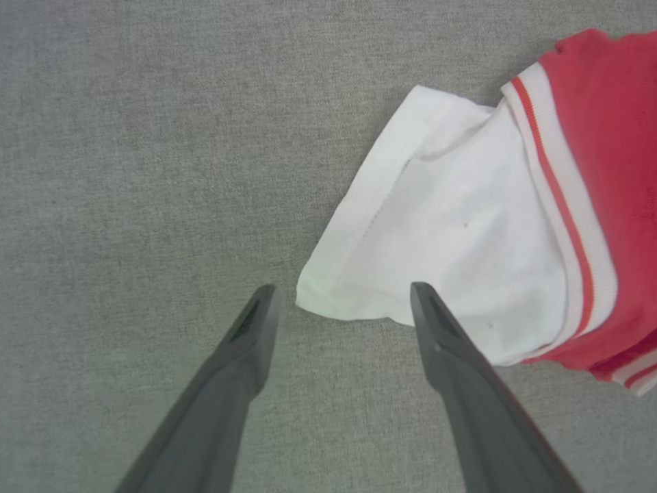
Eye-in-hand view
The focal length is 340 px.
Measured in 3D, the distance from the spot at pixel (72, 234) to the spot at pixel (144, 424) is 9.2cm.
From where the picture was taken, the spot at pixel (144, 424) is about 15.7cm away.
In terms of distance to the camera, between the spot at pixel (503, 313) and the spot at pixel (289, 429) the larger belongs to the spot at pixel (289, 429).
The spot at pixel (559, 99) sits 13.5cm from the camera.
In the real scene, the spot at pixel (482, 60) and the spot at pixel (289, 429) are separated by 19.7cm, point to point.
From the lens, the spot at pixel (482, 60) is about 15.3cm away.
